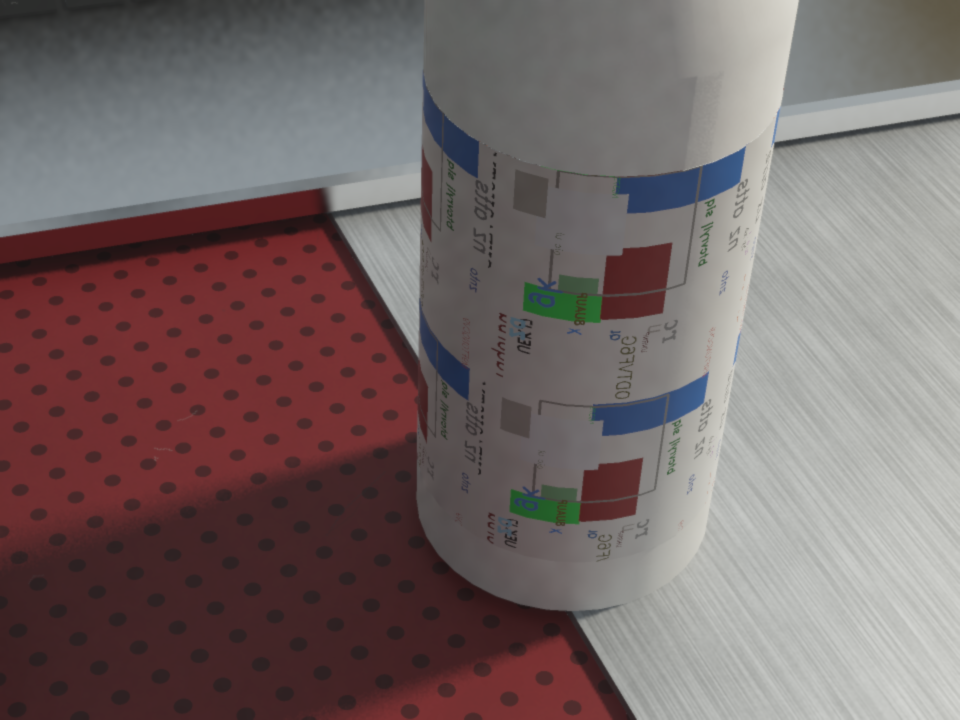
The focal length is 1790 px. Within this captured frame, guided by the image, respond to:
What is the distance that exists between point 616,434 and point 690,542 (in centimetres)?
4.9

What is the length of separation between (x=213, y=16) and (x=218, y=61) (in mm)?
23

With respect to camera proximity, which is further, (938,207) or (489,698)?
(938,207)

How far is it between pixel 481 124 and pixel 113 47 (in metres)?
0.23

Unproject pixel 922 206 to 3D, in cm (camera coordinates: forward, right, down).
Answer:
(47.1, 11.7, -4.1)

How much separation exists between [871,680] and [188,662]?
0.445 feet

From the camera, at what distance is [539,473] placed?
1.113 ft

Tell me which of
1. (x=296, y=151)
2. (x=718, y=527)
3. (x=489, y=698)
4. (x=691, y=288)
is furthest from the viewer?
(x=296, y=151)

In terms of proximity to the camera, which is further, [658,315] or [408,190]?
[408,190]

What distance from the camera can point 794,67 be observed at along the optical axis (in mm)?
497

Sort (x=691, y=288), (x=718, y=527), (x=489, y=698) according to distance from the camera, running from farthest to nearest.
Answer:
(x=718, y=527)
(x=489, y=698)
(x=691, y=288)

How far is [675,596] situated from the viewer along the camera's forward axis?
369mm

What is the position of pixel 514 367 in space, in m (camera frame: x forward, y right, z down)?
(0.324, 0.006, 0.001)

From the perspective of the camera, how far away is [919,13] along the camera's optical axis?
52.1 cm

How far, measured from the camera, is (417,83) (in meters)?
0.48

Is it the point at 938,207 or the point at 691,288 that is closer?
the point at 691,288

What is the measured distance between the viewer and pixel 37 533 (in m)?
0.38

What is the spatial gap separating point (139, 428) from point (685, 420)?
5.25 inches

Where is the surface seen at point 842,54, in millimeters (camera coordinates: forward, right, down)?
(503, 102, -86)

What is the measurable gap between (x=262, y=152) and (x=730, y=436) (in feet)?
0.47

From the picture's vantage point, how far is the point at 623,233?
0.982 feet

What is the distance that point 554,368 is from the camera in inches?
12.63

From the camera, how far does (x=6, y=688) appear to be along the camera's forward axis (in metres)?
0.35
